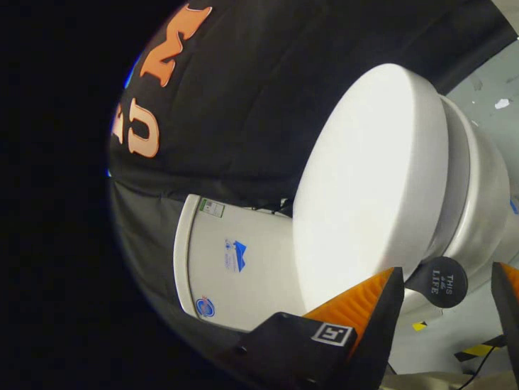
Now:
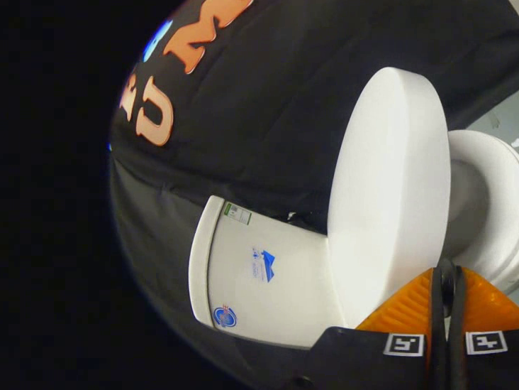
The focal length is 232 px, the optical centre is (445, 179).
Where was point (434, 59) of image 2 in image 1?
[403, 29]
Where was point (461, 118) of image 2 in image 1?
[443, 84]
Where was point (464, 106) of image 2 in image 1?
[445, 71]
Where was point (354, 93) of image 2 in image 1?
[323, 71]
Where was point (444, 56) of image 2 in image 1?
[413, 22]
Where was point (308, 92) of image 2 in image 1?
[276, 79]
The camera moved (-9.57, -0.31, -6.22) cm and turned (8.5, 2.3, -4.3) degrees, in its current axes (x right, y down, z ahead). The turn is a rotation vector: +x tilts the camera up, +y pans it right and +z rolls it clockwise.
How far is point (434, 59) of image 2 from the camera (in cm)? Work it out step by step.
In image 1: (403, 29)
Lens distortion: too large to triangulate
Depth ≈ 79.5 cm
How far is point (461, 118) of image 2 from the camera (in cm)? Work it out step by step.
In image 1: (443, 84)
Lens distortion: too large to triangulate
Depth ≈ 109.3 cm
